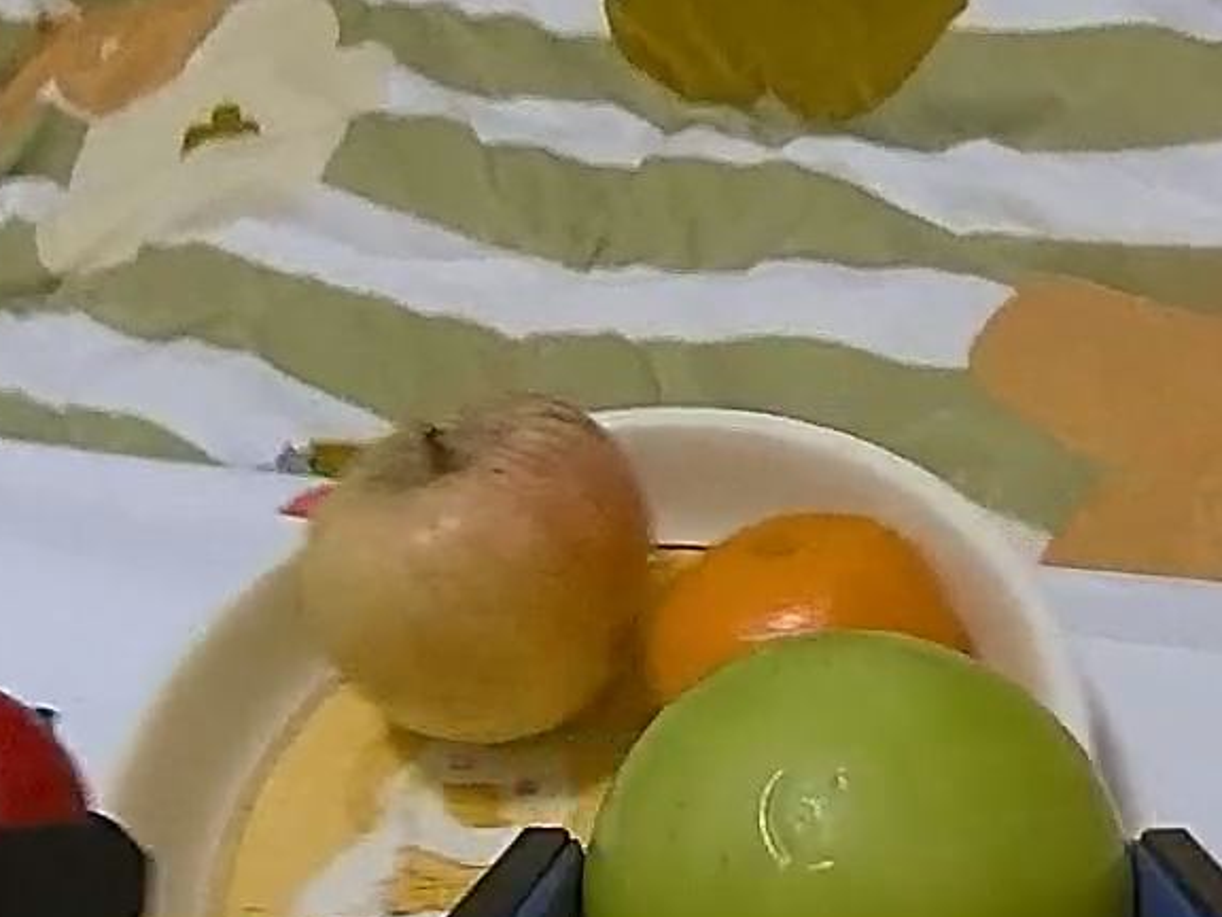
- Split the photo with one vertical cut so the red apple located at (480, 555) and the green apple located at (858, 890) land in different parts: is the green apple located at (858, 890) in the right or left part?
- Right.
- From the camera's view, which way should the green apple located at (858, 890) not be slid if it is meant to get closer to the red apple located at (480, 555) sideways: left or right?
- Right.
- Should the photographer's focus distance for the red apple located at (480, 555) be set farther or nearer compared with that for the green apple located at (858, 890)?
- Farther.
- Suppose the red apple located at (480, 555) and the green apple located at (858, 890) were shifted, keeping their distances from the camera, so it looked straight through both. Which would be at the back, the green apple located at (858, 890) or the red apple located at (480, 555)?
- The red apple.
